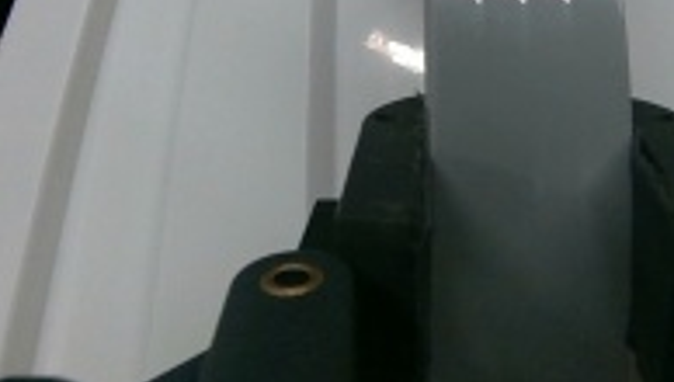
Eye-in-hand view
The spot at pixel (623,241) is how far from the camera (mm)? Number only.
84
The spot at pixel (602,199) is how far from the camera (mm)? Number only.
84
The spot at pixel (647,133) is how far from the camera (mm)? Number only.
85
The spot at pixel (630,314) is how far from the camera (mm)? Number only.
84
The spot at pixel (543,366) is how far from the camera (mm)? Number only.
85
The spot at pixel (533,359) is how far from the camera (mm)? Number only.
85
